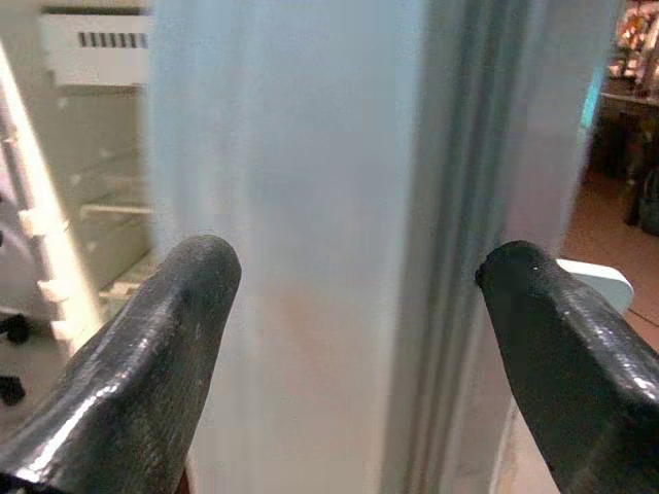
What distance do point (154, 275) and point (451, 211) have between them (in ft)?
0.22

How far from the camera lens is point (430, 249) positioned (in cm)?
10.6

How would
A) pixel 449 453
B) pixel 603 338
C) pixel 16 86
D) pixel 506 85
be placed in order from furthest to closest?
1. pixel 16 86
2. pixel 449 453
3. pixel 506 85
4. pixel 603 338

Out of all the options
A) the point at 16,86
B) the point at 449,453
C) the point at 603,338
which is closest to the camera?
the point at 603,338

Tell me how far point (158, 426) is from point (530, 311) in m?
0.07

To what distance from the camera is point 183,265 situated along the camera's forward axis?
81 millimetres

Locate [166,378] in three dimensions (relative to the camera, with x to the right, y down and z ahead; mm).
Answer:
(-24, 20, 61)

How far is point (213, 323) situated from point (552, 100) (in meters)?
0.08

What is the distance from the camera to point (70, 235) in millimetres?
691

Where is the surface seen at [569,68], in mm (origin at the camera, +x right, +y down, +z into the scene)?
(47, -34, 81)

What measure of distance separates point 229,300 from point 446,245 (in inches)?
2.12

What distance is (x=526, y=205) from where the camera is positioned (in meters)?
0.09

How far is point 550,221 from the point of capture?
0.305 feet

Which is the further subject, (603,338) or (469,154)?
(469,154)

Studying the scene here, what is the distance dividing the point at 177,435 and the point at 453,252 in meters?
0.07

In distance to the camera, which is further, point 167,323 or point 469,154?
point 469,154

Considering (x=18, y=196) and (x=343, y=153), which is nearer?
(x=343, y=153)

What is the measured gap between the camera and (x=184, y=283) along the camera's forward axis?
0.07 m

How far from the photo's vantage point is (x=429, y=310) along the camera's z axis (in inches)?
4.47

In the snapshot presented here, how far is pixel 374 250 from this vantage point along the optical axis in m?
0.12

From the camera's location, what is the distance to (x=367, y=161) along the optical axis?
0.11 metres

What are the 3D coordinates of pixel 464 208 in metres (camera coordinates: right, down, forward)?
(0.032, -0.008, 0.099)

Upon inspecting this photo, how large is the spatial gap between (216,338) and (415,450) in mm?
88
